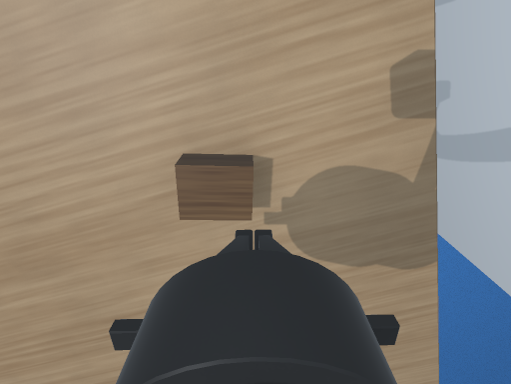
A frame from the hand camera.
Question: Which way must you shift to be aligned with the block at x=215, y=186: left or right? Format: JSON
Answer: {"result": "left"}

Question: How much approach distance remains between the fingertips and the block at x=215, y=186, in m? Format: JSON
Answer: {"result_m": 0.030}

